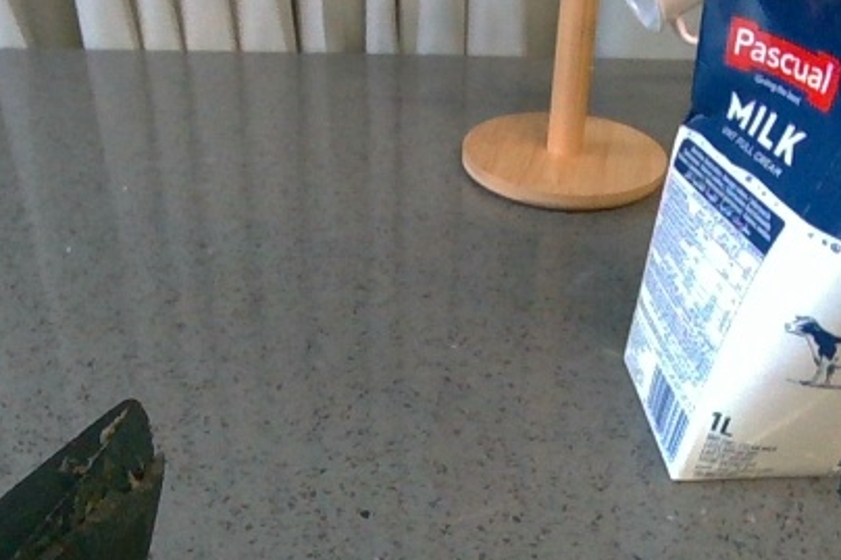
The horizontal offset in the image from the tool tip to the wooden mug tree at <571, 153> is nine centimetres to the right.
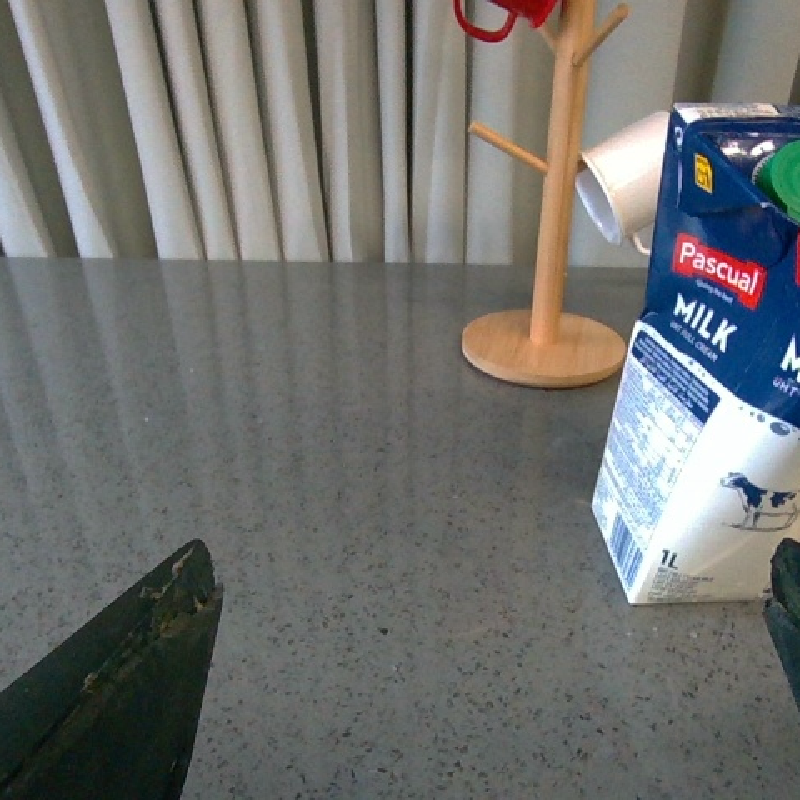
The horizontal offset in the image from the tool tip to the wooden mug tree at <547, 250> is eight centimetres to the right.
